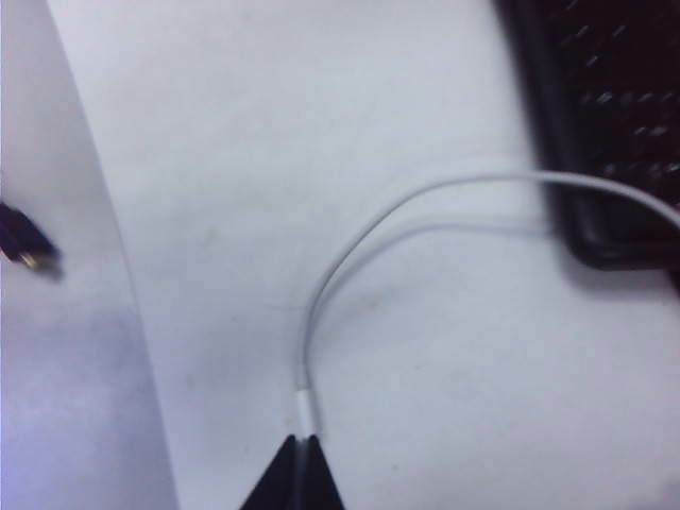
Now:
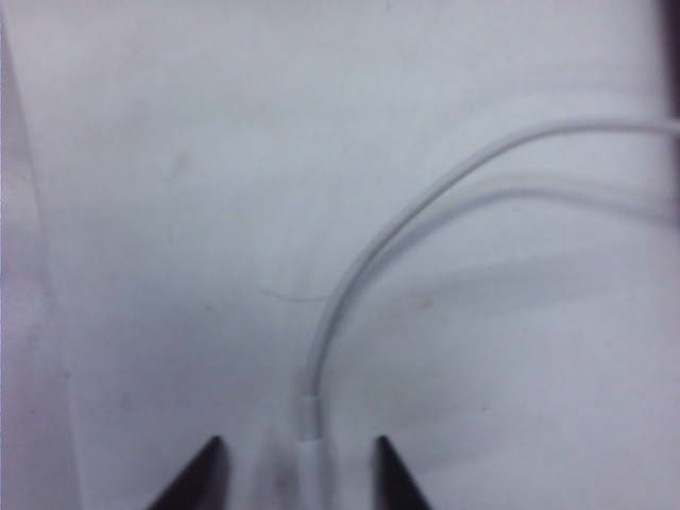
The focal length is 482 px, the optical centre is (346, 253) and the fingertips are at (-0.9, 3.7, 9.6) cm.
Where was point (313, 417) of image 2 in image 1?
[305, 377]
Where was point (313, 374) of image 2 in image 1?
[302, 351]
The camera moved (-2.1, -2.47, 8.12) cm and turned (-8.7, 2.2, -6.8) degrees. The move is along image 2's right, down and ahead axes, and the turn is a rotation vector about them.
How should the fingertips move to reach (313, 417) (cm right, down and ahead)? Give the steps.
In image 1: (305, 377)
Lens distortion: small
With the camera's turn undone = (305, 377) rotated by (8.7, -2.2, 6.8) degrees = (278, 295)
Shift in y = 295 - 417 = -122 px
Pixels from centre = 295 - 253 = 42 px
Depth = (focal length * move down - pixels from centre * move ahead) / shift = (482 * (-2.47) - 42 * 8.12) / (-122) = (-1190.54 - 341.04) / (-122) = -1531.58 / (-122) = 12.6 cm
Right of the camera = (x - centre x) * depth / focal length = (313 - 346) * 12.6 / 482 = -0.9 cm
Down from the camera = (y - centre y) * depth / focal length = (417 - 253) * 12.6 / 482 = 4.3 cm
Offset = (right, down, depth) - fingertips = (-0.9, 4.3, 12.6) - (-0.9, 3.7, 9.6) = (0.0, 0.6, 3.0) cm
Between the fingers? no
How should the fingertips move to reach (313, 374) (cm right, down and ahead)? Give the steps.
In image 1: (302, 351)
Lens distortion: small
With the camera's turn undone = (302, 351) rotated by (8.7, -2.2, 6.8) degrees = (277, 270)
Shift in y = 270 - 374 = -104 px
Pixels from centre = 270 - 253 = 17 px
Depth = (focal length * move down - pixels from centre * move ahead) / shift = (482 * (-2.47) - 17 * 8.12) / (-104) = (-1190.54 - 138.04) / (-104) = -1328.58 / (-104) = 12.8 cm
Right of the camera = (x - centre x) * depth / focal length = (313 - 346) * 12.8 / 482 = -0.9 cm
Down from the camera = (y - centre y) * depth / focal length = (374 - 253) * 12.8 / 482 = 3.2 cm
Offset = (right, down, depth) - fingertips = (-0.9, 3.2, 12.8) - (-0.9, 3.7, 9.6) = (0.0, -0.5, 3.2) cm
Between the fingers? no
